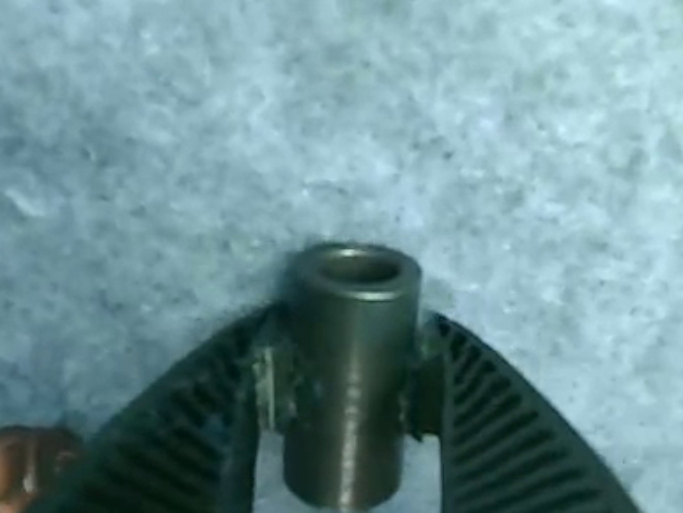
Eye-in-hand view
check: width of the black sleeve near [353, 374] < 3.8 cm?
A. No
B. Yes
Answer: B
